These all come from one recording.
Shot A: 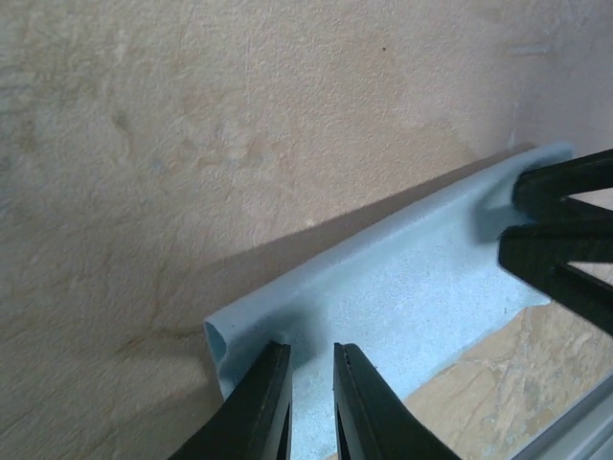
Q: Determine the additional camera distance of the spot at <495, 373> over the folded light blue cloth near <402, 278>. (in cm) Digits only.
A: 4.1
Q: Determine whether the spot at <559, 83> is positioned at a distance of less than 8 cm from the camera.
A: no
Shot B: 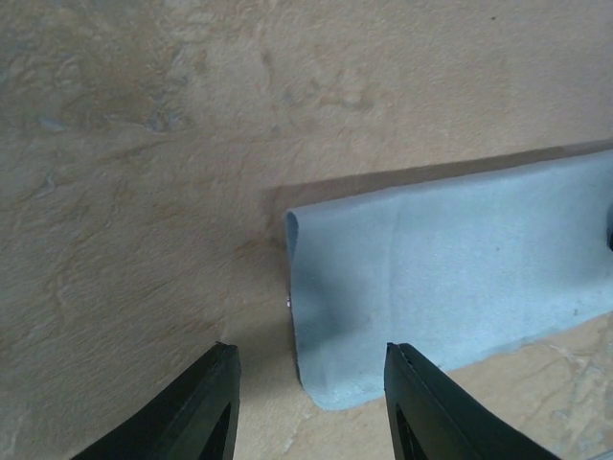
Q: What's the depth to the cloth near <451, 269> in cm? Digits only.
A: 11.8
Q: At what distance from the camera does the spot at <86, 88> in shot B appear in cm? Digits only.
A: 7.7
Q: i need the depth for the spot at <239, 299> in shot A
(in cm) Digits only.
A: 8.9
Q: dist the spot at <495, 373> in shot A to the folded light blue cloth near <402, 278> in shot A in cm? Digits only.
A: 7.9
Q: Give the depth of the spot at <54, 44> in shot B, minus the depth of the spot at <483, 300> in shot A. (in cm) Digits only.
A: -6.7
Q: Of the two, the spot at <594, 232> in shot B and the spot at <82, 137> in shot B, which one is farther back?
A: spot at <594, 232> in shot B
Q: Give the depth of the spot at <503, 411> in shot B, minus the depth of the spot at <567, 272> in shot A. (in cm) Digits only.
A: 3.2
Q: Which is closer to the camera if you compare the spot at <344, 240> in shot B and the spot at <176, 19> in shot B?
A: spot at <176, 19> in shot B
